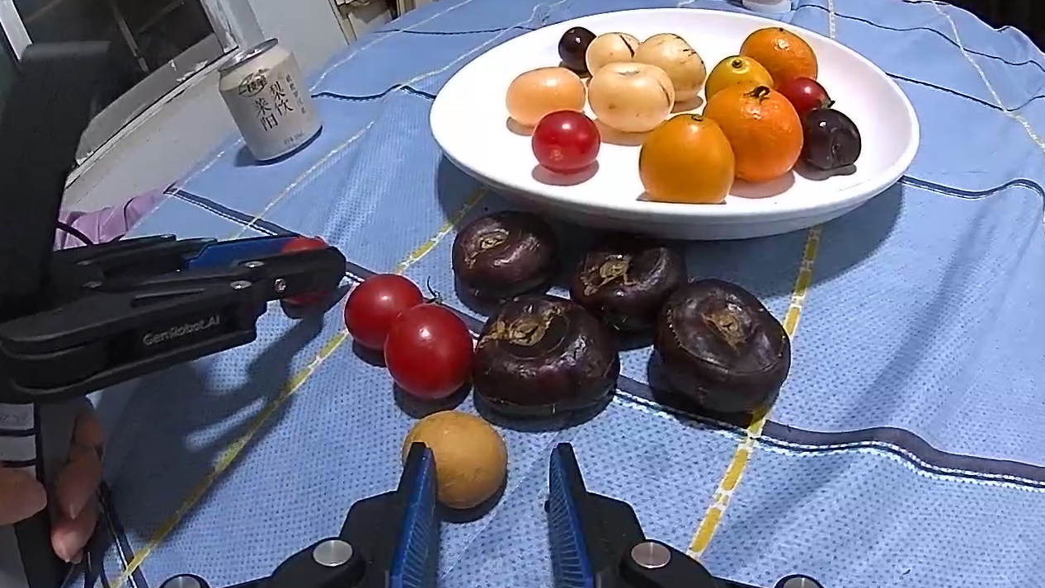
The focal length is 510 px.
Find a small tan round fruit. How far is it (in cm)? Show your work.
Location: (468, 451)
Edge pixels: (425, 417), (493, 495)
Apparent size = sqrt((493 - 425)^2 + (495 - 417)^2) = 103 px
True size: about 2.8 cm
Depth = focal length * true size / apparent size = 510 * 2.8 / 103 = 13.9 cm
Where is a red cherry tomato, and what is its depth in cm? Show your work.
Location: (381, 298)
Edge pixels: (352, 337), (404, 277)
Apparent size = sqrt((404 - 352)^2 + (337 - 277)^2) = 79 px
True size: about 2.9 cm
Depth = focal length * true size / apparent size = 510 * 2.9 / 79 = 18.7 cm
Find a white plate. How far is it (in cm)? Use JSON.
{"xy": [468, 119], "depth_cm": 26.0}
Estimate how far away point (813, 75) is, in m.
0.214
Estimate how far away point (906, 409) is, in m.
0.119
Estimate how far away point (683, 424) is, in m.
0.144
